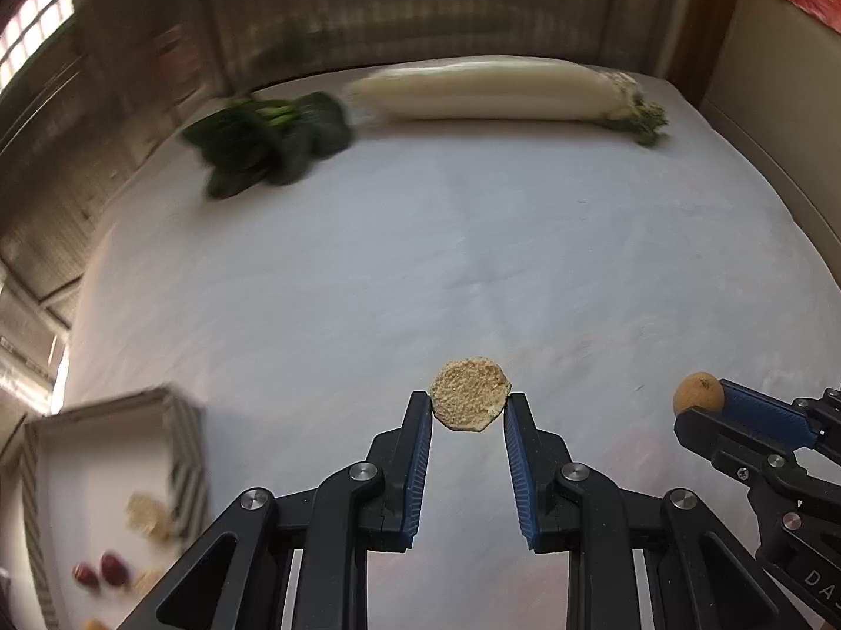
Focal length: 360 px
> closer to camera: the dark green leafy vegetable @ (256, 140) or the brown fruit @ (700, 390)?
brown fruit
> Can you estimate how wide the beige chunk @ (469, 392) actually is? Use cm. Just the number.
2.7
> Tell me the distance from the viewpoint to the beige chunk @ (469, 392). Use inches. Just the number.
4.7
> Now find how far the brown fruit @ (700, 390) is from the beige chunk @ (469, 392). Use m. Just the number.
0.098
